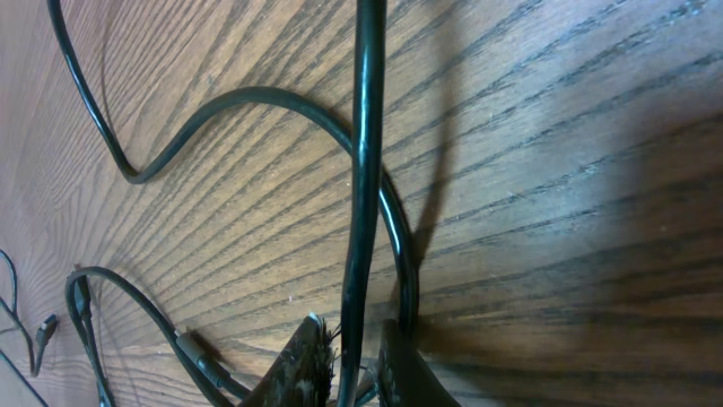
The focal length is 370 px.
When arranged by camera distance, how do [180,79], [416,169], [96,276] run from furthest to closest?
[96,276] → [180,79] → [416,169]

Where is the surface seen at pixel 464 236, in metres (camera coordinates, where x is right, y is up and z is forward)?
(0.025, -0.008, 0.086)

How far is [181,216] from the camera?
17.2cm

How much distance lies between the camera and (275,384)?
0.199 feet

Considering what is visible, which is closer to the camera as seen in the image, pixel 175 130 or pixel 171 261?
pixel 175 130

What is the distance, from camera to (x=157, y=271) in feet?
0.65

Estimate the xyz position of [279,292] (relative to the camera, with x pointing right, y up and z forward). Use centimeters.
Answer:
(-2.9, -3.3, 13.3)

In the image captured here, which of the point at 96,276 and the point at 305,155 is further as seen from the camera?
the point at 96,276

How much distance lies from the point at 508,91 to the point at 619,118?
2.0cm

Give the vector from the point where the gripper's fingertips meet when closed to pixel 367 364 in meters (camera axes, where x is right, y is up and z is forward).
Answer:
(0.003, -0.014, 0.015)

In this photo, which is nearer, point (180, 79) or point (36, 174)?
point (180, 79)

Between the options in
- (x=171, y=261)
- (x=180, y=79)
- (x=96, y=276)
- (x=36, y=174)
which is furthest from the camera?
(x=36, y=174)

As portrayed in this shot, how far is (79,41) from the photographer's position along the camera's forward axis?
223mm

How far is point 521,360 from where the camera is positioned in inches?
3.21

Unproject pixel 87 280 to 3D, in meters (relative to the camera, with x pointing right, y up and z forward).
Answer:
(-0.209, -0.061, 0.280)

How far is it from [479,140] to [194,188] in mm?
126

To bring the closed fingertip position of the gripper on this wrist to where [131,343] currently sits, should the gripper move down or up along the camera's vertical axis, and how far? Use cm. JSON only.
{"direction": "down", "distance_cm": 5.9}

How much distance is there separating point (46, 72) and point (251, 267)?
26.5 centimetres

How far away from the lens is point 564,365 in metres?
0.08

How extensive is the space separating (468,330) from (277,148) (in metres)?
0.08

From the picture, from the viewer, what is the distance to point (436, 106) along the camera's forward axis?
8.6 cm

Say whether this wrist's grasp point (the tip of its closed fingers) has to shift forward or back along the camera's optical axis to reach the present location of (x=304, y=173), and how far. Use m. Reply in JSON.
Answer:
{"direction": "forward", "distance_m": 0.021}

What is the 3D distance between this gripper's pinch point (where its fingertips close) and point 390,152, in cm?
4.8

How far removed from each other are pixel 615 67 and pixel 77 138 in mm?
306

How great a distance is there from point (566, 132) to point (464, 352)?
2.20 inches

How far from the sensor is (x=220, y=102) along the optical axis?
5.27 inches

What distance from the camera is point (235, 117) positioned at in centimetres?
13.5
